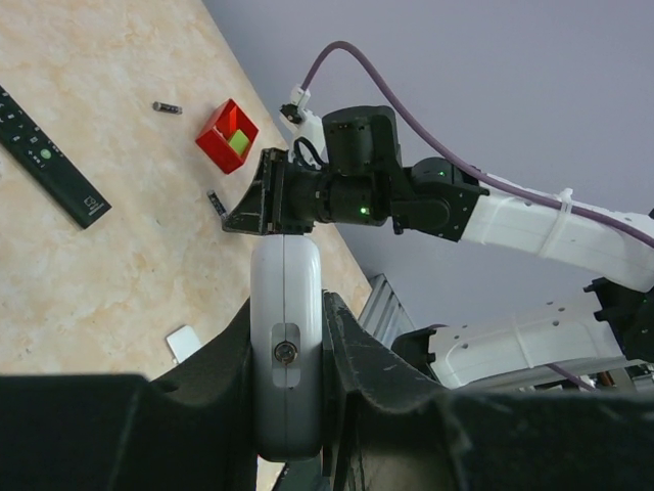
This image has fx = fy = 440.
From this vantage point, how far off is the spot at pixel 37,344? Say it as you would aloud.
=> three hundred twenty-four millimetres
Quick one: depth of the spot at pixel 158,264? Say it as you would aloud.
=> four hundred fifty-three millimetres
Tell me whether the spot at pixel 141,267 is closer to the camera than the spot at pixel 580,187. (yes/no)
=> yes
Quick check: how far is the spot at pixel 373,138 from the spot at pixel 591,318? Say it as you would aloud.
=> two hundred ninety-two millimetres
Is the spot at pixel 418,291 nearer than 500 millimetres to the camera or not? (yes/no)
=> no
